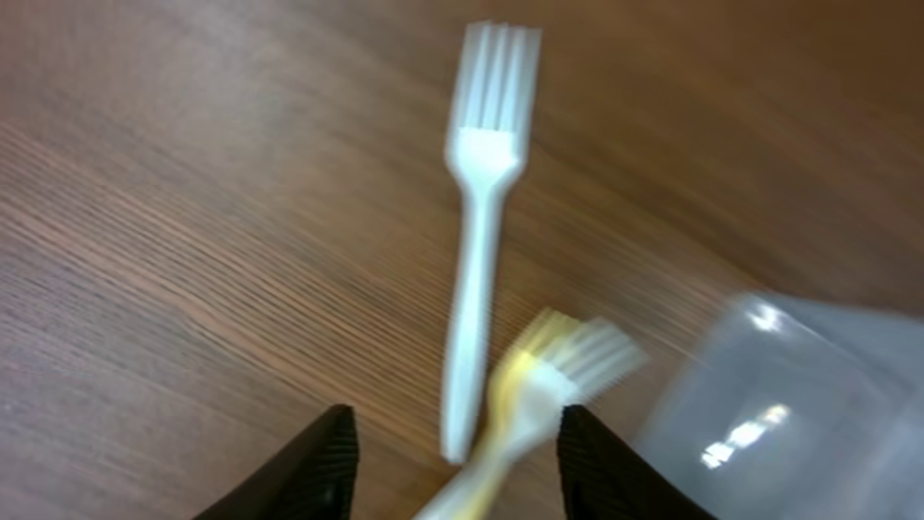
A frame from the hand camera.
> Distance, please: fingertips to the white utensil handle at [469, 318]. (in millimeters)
My estimate: 104 millimetres.
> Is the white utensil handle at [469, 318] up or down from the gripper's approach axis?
You'd move down.
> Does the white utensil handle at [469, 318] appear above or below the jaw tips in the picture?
The white utensil handle at [469, 318] appears above the jaw tips in the picture.
